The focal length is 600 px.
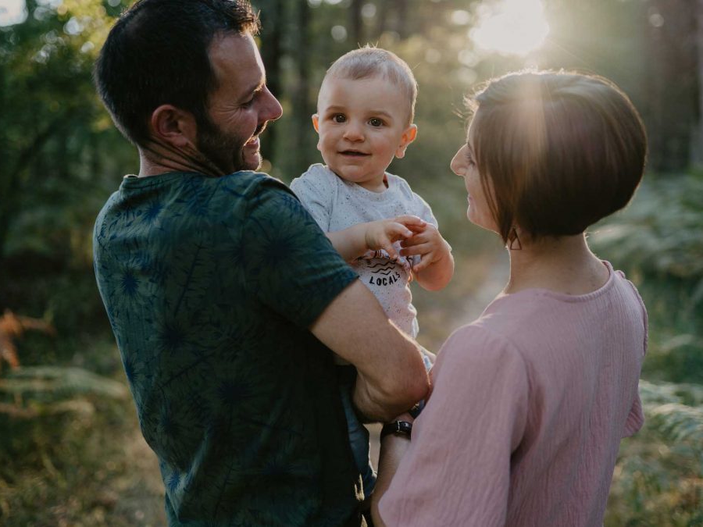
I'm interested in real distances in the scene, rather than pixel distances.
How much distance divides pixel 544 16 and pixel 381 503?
644 inches

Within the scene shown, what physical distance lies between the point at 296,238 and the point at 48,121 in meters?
5.90

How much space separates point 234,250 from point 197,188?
8.1 inches

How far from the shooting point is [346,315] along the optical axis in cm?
138

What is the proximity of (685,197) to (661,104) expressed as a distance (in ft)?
52.9

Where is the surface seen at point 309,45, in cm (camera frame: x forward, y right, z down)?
(1252, -87, -454)

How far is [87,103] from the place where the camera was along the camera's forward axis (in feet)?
20.6

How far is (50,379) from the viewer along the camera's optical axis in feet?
17.1

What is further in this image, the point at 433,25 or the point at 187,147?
the point at 433,25

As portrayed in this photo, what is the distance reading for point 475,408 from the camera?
4.20ft

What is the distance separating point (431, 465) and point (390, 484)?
0.16 m

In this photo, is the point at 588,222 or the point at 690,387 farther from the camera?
the point at 690,387

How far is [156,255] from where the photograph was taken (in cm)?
145

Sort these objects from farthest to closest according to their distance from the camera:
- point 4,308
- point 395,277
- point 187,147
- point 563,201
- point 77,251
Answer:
point 77,251 > point 4,308 > point 395,277 > point 187,147 > point 563,201

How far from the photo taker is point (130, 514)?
3.77m

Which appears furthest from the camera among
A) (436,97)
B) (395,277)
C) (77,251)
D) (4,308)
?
(436,97)

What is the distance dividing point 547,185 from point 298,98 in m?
10.5

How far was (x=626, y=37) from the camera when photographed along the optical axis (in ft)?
84.8

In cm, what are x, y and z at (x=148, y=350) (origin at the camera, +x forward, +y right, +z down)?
(153, -52, 22)

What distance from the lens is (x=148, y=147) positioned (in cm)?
165

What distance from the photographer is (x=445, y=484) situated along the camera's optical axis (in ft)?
4.28

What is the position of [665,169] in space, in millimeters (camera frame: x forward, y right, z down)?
(23050, 11934, -3560)

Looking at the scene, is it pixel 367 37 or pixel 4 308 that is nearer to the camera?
pixel 4 308
